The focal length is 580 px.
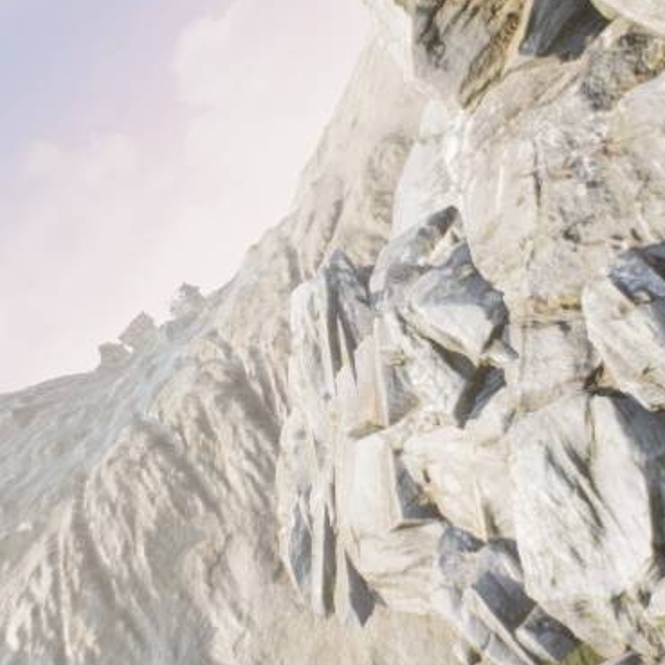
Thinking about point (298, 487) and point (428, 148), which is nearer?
point (298, 487)

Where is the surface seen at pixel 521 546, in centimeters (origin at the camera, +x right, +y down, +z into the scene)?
(555, 655, 1795)

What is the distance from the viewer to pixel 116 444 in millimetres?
50453

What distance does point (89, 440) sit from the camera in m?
59.6

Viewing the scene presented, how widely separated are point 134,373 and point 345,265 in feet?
184

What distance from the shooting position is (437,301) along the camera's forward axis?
22.2 m

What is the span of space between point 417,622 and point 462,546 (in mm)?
4072

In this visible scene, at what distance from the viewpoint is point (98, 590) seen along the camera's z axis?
35135 mm

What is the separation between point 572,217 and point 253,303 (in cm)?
3632

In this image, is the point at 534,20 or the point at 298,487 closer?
the point at 534,20

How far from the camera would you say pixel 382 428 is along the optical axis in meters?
25.0

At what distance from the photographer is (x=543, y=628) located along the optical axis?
1786 cm

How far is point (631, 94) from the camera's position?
1780cm

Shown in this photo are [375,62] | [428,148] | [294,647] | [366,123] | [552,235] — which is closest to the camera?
[552,235]

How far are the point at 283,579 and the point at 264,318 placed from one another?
23277mm

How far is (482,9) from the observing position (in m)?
21.2

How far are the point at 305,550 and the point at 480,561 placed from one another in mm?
10935

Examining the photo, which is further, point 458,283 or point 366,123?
point 366,123

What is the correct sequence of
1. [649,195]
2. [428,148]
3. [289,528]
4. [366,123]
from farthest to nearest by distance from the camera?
[366,123] → [428,148] → [289,528] → [649,195]

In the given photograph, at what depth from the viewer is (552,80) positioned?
2058 cm

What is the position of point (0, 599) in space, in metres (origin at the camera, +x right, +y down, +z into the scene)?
(-26.49, 21.34, 40.94)

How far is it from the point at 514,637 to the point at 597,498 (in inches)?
215

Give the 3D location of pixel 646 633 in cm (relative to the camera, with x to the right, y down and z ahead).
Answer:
(771, 763, 1524)
